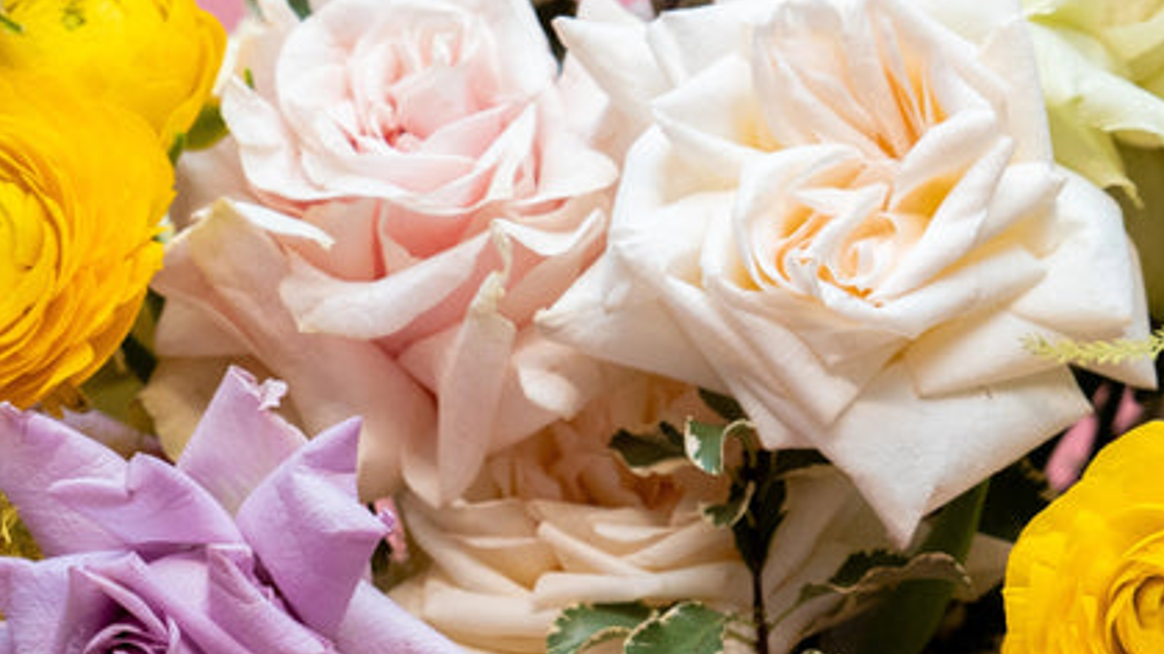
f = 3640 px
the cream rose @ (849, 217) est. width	109 mm.
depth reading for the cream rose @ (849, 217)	638 mm.
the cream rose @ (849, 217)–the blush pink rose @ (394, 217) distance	94 mm.
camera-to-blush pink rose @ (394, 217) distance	684 mm.
